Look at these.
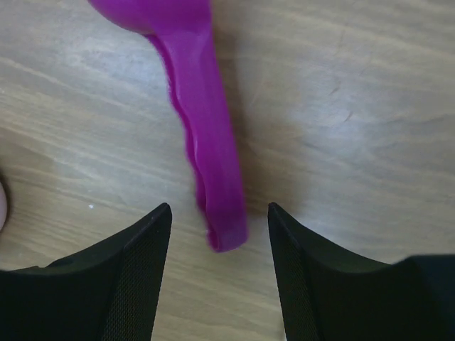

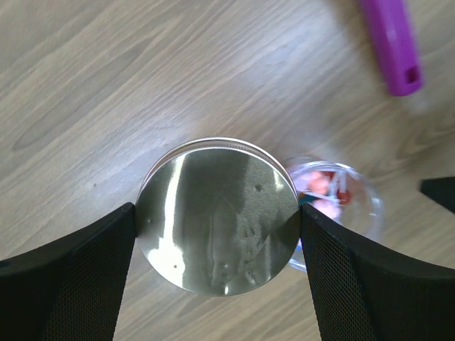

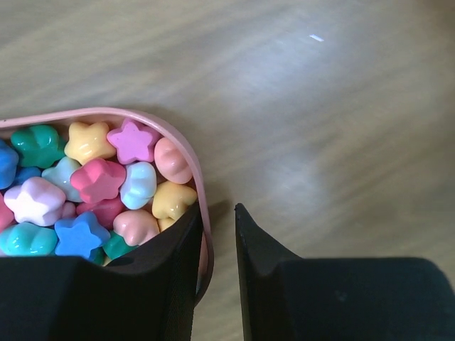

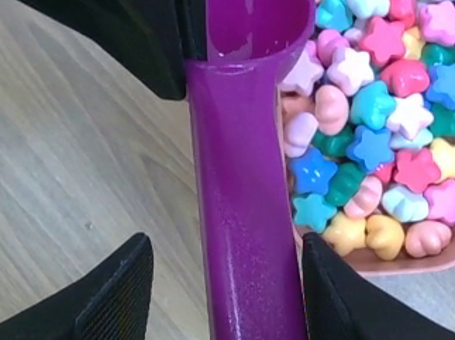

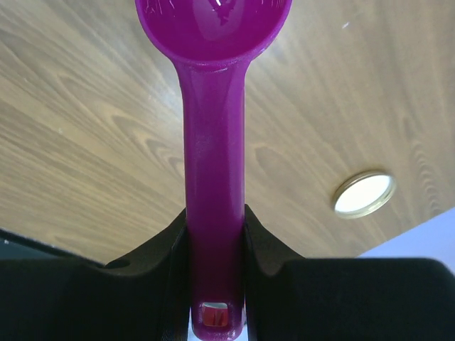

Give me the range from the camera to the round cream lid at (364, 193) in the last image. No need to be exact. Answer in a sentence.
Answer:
It's 38 centimeters away.
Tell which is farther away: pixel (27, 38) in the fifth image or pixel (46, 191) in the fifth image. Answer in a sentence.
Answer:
The more distant is pixel (46, 191) in the fifth image.
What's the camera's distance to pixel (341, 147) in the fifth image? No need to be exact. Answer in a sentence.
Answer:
It's 31 centimeters away.
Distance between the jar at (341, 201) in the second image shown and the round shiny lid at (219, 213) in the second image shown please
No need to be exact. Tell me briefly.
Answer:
~15 centimeters
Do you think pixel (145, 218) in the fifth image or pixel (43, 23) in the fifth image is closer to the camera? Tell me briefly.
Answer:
Pixel (43, 23) in the fifth image, I think.
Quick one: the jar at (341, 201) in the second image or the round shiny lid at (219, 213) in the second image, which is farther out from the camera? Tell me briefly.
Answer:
Farther: the jar
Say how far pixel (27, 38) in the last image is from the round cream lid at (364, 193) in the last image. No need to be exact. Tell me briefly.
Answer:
Approximately 39 centimeters.
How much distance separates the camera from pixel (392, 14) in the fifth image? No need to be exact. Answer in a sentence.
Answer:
I'd estimate 22 centimeters.
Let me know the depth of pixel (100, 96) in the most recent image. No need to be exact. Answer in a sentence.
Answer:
I'd estimate 22 centimeters.
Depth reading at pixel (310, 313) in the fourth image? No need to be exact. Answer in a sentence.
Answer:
It's 13 centimeters away.
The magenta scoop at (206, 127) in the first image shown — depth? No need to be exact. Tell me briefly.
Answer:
Maybe 13 centimeters.
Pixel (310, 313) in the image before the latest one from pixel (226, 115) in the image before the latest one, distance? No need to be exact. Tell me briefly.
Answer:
5 centimeters
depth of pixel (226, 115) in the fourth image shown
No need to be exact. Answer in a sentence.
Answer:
Its depth is about 14 centimeters.
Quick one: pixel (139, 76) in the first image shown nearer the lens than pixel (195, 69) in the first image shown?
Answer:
Nope.
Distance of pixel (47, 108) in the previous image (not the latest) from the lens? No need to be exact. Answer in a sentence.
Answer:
It's about 31 centimeters away.
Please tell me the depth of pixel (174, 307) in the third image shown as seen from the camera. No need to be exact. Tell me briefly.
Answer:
Estimated at 7 centimeters.
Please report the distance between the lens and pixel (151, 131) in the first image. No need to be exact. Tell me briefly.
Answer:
Somewhere near 17 centimeters.
